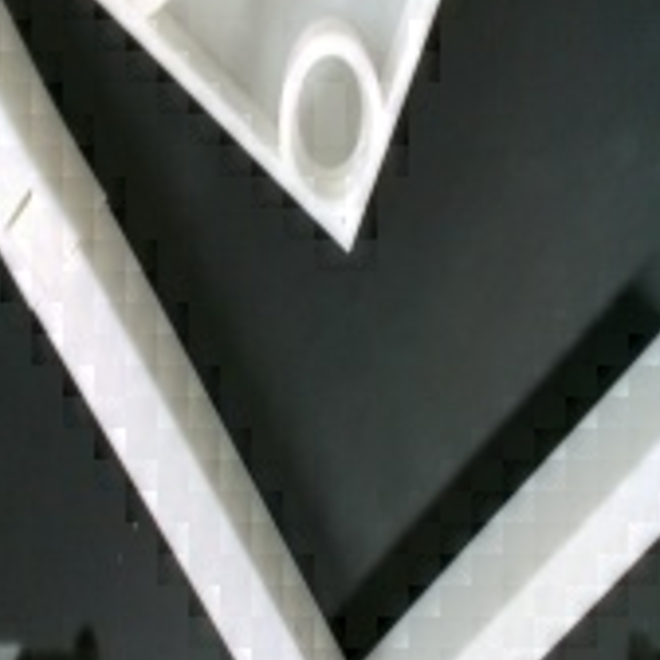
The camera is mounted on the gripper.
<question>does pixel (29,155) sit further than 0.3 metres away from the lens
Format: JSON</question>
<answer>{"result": false}</answer>
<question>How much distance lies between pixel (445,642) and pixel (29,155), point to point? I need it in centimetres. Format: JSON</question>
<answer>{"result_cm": 17.7}</answer>
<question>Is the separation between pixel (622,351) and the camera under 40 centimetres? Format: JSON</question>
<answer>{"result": true}</answer>
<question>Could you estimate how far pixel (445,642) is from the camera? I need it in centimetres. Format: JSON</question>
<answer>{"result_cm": 24.2}</answer>
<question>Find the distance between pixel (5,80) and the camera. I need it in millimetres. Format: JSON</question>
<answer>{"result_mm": 192}</answer>
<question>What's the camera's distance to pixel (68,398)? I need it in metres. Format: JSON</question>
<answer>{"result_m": 0.237}</answer>
